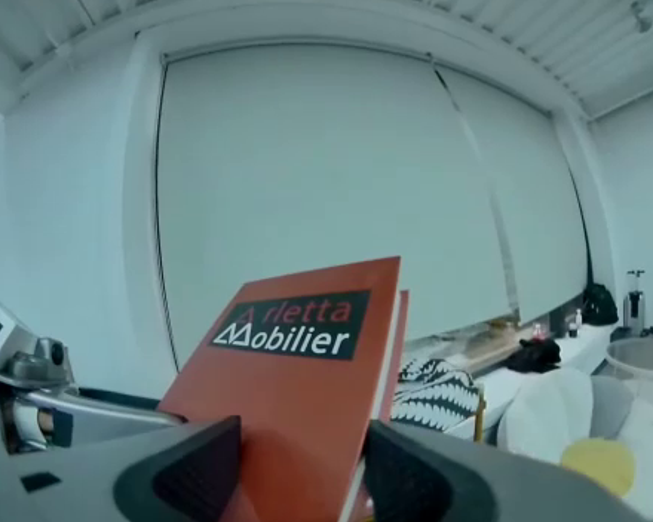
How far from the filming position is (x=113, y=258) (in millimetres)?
567

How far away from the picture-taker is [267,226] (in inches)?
35.18

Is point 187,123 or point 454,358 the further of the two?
point 454,358

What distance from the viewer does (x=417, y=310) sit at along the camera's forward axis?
3.151 ft

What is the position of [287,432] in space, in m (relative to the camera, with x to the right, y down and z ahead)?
(-0.016, 0.075, 0.079)

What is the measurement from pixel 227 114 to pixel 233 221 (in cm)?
56.6

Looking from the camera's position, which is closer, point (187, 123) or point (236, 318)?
point (236, 318)

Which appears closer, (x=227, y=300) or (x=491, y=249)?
(x=227, y=300)

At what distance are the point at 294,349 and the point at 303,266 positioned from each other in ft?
2.57

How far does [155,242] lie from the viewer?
0.79 metres

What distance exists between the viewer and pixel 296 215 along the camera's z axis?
92.5 centimetres

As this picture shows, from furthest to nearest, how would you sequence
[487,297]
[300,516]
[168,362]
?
1. [487,297]
2. [168,362]
3. [300,516]

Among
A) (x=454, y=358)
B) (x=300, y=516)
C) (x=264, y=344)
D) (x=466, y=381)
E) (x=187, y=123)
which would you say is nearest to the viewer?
(x=300, y=516)

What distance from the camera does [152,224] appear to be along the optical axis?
0.79 meters

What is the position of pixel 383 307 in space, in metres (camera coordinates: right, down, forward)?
(0.030, 0.023, 0.112)

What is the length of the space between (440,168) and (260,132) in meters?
0.91

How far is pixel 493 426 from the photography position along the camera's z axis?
0.72 metres

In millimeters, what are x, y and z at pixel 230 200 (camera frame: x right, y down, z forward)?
(-387, -260, 885)

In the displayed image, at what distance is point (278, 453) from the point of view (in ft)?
0.23

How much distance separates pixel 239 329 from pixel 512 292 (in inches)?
59.89

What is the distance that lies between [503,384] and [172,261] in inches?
68.04

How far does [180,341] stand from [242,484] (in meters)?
0.89

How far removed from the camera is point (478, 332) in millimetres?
1248
